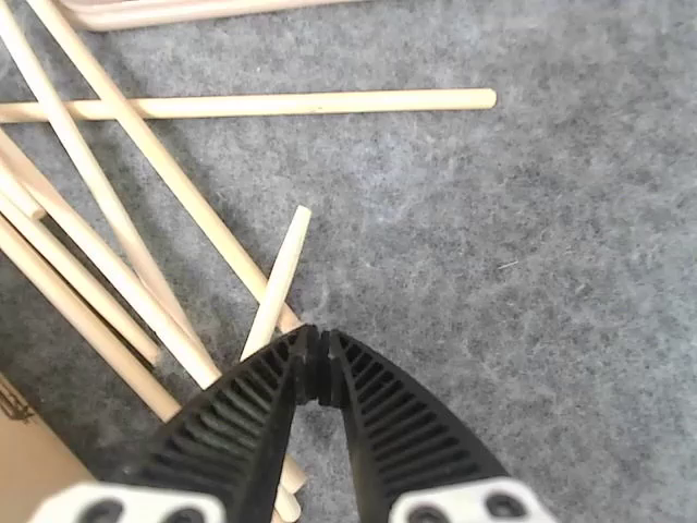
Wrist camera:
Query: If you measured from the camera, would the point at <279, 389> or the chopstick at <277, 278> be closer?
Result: point at <279, 389>
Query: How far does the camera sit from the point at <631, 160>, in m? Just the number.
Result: 0.140
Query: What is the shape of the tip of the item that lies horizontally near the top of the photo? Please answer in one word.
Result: Rounded
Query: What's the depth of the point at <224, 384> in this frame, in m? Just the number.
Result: 0.102
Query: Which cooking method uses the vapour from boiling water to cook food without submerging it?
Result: Steaming
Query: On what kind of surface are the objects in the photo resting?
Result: The objects are resting on a grey, felt-like surface.
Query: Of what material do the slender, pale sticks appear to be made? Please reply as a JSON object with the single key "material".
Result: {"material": "wood"}
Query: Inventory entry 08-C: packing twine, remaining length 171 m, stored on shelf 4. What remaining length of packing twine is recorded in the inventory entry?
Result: 171 m
